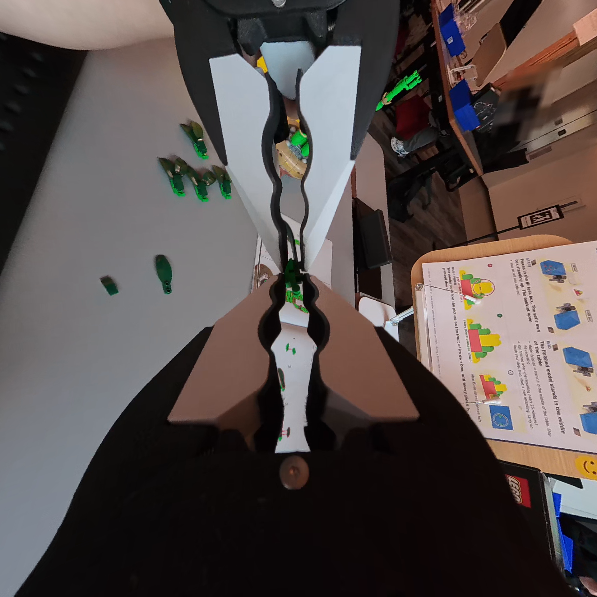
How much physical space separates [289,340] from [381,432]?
0.342 metres

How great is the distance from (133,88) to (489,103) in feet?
7.681

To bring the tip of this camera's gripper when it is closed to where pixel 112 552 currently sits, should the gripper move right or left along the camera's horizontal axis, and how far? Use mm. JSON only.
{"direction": "left", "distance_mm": 29}

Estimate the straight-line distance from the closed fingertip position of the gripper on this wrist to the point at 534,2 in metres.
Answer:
2.583

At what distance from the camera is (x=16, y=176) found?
0.709ft

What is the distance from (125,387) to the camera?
25.4 centimetres

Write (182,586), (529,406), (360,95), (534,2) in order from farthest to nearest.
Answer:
(534,2), (529,406), (360,95), (182,586)

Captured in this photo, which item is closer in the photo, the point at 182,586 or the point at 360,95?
the point at 182,586

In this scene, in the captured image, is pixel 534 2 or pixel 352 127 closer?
pixel 352 127

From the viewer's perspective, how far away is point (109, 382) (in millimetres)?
246

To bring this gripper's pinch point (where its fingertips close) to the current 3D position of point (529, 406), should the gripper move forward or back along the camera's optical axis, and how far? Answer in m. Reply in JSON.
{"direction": "forward", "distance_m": 0.198}

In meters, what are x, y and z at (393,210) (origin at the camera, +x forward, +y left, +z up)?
(2.353, -0.895, 0.825)

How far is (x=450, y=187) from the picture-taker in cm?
271.7

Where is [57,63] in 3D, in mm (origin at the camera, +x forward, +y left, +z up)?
(252, 242, 236)

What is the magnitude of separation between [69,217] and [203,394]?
0.291m

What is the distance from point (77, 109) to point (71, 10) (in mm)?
97

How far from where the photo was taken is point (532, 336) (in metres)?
0.370

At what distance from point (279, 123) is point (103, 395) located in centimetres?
28.0

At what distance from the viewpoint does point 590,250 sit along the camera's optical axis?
1.200 feet

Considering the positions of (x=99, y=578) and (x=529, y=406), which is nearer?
(x=99, y=578)

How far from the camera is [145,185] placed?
0.995 ft

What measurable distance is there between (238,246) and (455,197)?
16.677 feet

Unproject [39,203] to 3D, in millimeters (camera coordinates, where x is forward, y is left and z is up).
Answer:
(237, 244, 89)

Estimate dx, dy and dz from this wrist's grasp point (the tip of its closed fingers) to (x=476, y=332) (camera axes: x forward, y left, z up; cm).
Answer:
(25.1, -28.9, -6.8)

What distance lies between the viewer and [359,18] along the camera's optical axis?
9.8 centimetres

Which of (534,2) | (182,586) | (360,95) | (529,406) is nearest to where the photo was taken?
(182,586)

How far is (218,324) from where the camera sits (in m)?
0.096
